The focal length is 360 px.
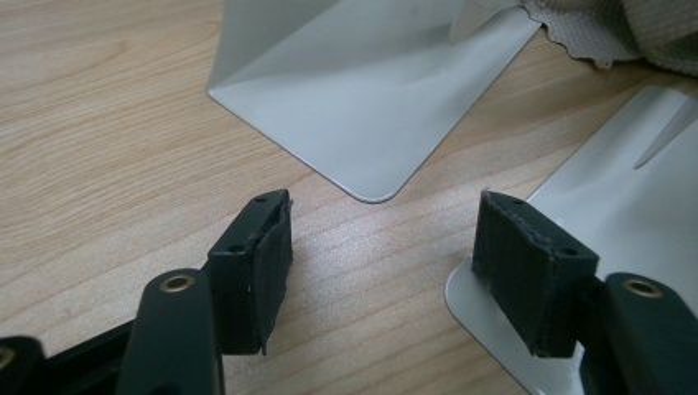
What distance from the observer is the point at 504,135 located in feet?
0.444

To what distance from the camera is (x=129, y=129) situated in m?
0.132

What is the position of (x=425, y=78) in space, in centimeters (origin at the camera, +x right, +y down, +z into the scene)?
(3.2, -5.0, 15.0)

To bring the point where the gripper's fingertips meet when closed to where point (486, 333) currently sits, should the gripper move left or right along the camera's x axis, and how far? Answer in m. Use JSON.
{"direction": "right", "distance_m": 0.028}

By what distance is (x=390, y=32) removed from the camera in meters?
0.165

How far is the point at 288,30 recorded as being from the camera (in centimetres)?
16.3

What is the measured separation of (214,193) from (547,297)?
100 millimetres

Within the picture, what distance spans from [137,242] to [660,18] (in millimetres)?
208

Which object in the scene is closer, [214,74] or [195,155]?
[195,155]

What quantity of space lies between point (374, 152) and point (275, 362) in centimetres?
7.5

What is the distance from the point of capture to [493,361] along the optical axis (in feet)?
0.313

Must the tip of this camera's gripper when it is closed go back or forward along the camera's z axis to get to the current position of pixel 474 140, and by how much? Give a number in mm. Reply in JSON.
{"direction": "forward", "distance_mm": 20}

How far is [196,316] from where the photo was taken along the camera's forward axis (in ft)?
0.185

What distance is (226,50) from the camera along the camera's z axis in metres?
0.152

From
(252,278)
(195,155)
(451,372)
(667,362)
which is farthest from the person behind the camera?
(195,155)

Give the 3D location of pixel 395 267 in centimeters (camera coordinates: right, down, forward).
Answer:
(1.4, 2.1, 10.8)

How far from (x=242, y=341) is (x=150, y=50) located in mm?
142

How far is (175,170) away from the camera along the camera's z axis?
12.4cm

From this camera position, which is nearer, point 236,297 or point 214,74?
point 236,297

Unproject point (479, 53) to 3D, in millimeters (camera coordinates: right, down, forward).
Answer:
(58, -64, 158)

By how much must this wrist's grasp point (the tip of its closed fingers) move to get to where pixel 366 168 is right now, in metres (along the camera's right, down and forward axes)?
(-0.004, -0.018, 0.012)

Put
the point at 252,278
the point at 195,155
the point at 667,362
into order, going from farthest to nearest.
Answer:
1. the point at 195,155
2. the point at 252,278
3. the point at 667,362

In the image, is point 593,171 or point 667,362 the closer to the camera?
point 667,362

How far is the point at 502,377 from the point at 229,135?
11.7 centimetres

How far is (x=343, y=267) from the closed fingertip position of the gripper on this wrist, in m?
0.019

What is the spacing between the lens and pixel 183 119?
0.445 feet

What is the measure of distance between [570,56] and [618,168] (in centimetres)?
6.1
